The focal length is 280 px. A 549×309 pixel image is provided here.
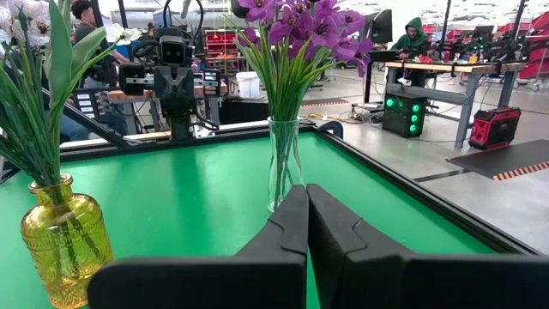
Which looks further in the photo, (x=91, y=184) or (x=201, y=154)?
(x=201, y=154)

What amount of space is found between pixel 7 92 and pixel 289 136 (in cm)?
27.4

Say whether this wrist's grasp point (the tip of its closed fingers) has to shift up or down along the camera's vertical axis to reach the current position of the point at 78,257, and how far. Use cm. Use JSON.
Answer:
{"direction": "down", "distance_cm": 8.0}

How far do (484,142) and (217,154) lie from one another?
137.79 inches

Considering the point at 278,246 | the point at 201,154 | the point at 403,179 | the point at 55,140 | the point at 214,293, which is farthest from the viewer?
the point at 201,154

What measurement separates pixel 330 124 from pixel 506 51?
3222mm

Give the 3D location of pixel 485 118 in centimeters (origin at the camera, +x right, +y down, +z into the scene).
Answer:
(234.8, -39.3, 305.9)

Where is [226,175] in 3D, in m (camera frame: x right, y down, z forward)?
(-0.096, 0.042, 0.554)

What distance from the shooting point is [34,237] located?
24.2 cm

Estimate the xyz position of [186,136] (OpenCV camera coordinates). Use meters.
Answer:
(-0.232, -0.046, 0.733)

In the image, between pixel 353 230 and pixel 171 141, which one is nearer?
pixel 353 230

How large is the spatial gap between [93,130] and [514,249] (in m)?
0.82

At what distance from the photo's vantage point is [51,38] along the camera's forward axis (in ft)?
0.83

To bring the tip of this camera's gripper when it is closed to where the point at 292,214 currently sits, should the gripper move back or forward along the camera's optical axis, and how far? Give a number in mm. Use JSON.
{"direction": "back", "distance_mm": 31}

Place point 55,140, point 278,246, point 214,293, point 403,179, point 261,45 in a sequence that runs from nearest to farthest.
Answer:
point 214,293 → point 278,246 → point 55,140 → point 261,45 → point 403,179

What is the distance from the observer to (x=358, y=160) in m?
0.60

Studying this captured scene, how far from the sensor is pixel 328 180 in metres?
0.52

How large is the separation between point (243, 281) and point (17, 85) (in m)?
0.30

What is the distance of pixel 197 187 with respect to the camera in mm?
509

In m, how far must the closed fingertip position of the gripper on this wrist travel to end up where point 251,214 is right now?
0.32

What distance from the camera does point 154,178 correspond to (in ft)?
1.79

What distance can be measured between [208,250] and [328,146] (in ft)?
1.44

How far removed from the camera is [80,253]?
0.855 feet

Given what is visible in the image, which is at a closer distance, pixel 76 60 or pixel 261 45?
pixel 76 60

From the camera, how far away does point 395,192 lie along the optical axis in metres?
0.47

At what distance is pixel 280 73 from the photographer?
1.115ft

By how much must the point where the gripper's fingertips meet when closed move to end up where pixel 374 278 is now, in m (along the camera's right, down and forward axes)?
(0.006, 0.002, -0.063)
